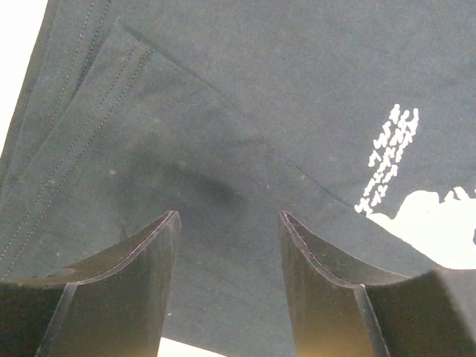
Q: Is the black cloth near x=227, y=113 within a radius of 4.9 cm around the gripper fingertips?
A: Nope.
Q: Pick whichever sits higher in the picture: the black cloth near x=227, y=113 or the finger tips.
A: The black cloth near x=227, y=113.
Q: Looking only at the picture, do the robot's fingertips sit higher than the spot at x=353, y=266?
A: Yep.
